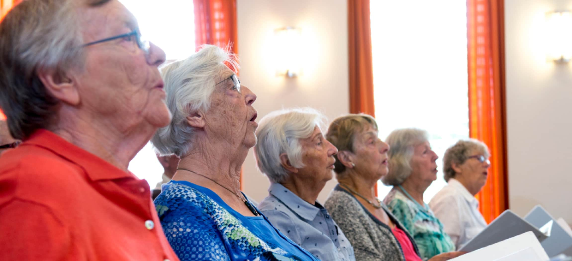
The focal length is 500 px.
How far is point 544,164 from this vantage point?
5164mm

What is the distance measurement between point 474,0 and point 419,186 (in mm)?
2677

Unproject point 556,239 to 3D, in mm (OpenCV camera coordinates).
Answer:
(1599, 644, 2943)

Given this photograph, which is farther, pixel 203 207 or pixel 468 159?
pixel 468 159

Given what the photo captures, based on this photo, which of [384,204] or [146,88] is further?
[384,204]

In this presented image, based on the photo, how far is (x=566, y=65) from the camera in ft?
17.0

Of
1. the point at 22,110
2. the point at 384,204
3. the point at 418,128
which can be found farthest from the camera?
the point at 418,128

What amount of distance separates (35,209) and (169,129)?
0.90 metres

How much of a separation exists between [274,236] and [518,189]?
171 inches

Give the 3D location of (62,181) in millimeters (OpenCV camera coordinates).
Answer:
(-354, 81, 787)

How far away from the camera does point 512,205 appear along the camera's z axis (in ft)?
16.9

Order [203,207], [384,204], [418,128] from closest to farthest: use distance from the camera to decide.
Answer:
[203,207], [384,204], [418,128]

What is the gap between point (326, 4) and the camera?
509cm

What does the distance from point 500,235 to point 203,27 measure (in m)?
3.51

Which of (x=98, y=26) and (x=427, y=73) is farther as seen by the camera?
(x=427, y=73)

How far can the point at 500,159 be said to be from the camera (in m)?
5.14

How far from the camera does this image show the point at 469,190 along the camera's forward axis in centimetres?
392

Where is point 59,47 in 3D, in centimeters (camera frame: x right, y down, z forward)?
(-39, -14, 86)

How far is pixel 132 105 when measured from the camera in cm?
97

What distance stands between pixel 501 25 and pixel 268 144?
152 inches

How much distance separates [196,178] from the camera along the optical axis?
1.57 meters

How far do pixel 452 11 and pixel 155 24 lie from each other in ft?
10.1

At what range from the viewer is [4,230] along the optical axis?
713mm
